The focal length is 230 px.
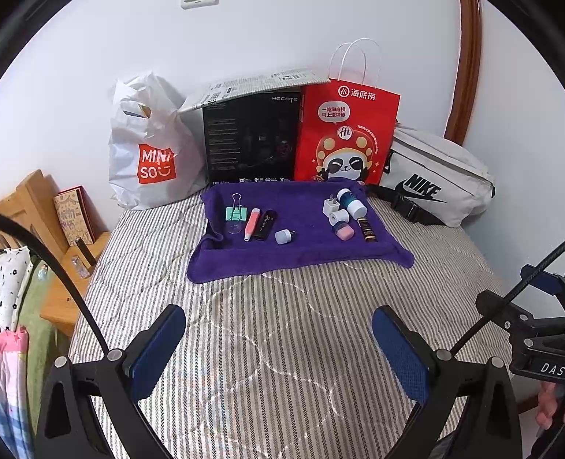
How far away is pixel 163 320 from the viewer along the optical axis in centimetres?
8.4

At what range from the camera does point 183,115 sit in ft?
1.416

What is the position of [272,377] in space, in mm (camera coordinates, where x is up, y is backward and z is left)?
(-180, -229, 12)

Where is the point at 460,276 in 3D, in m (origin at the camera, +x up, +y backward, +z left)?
(-0.093, -0.358, -0.379)

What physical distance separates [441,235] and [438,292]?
0.195m

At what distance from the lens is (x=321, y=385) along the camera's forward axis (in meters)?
0.222

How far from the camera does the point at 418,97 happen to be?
1.645ft

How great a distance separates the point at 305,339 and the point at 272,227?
223mm

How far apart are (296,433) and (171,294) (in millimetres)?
267

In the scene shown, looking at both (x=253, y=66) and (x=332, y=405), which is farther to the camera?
(x=253, y=66)

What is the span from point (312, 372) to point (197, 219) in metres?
0.363

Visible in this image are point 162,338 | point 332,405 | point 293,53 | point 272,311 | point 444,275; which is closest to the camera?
point 162,338

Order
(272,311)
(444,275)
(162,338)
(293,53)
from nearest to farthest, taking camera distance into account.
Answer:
(162,338), (272,311), (444,275), (293,53)

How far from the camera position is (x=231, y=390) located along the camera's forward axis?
21.3cm

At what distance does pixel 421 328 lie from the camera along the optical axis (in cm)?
27.5

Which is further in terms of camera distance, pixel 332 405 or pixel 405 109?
pixel 405 109

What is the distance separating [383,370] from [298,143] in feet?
1.520

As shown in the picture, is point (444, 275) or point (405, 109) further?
point (405, 109)

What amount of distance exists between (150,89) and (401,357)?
1.416 feet

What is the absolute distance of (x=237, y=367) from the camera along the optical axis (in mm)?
236

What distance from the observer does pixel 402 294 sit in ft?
1.075

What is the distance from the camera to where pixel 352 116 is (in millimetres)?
440

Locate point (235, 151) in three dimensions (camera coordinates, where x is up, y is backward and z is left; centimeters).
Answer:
(17.8, -48.0, 10.6)
